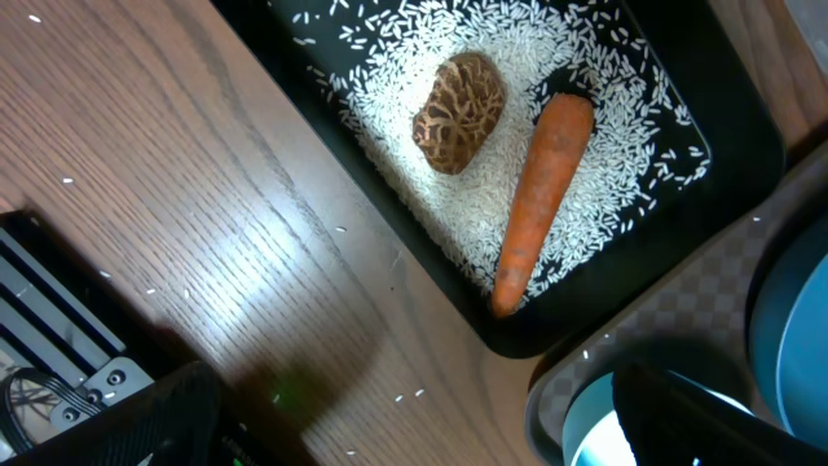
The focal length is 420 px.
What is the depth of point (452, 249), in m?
0.26
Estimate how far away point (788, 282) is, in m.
0.25
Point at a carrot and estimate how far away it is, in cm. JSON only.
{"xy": [564, 124], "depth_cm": 22.1}
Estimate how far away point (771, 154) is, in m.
0.22
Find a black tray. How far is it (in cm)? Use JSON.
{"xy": [562, 316], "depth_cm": 26.2}
